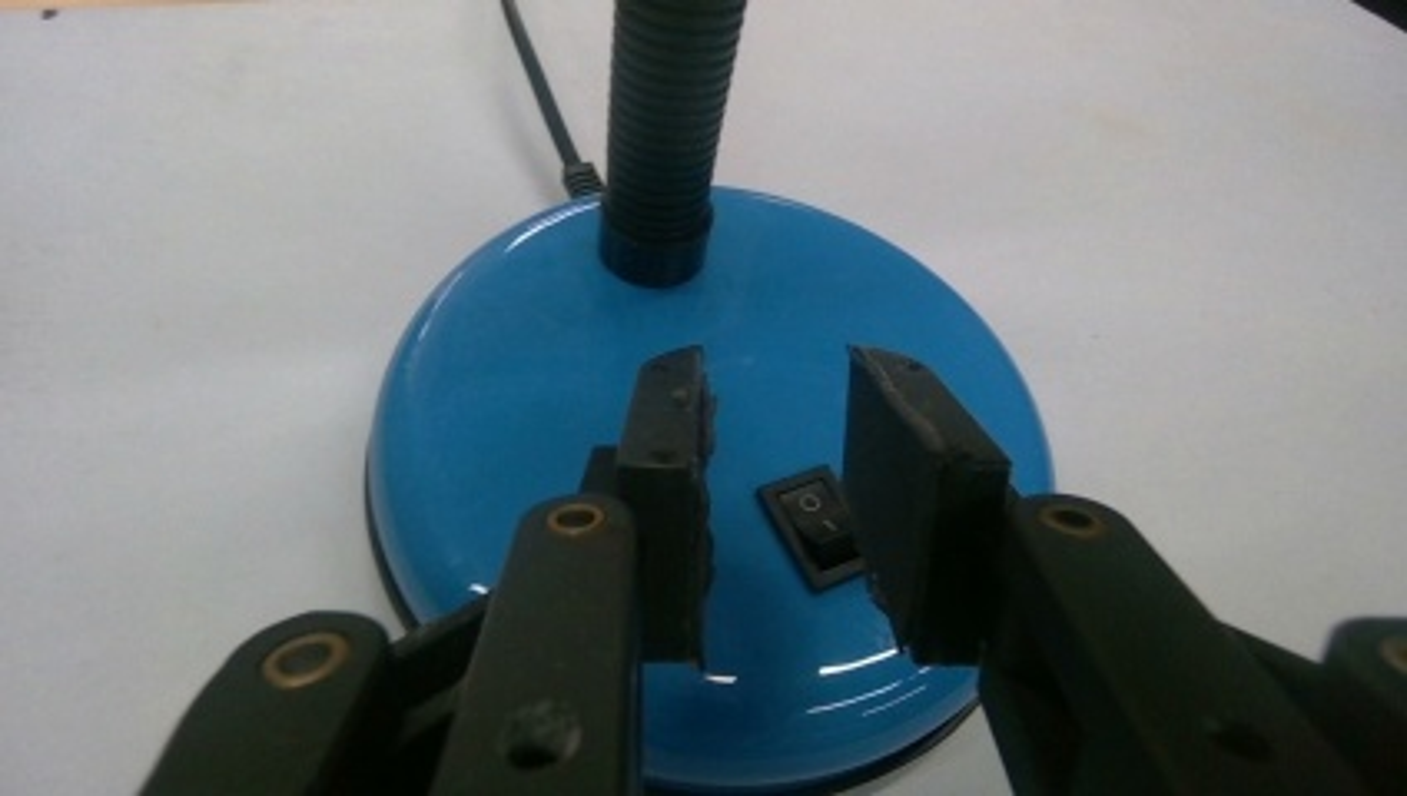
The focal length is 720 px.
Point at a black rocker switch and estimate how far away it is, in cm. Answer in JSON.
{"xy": [804, 502], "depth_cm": 12.5}
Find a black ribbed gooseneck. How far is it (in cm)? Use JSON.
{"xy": [675, 34], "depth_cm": 11.8}
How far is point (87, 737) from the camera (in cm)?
11.3
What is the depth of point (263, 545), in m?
0.135
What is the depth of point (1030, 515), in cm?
7.0
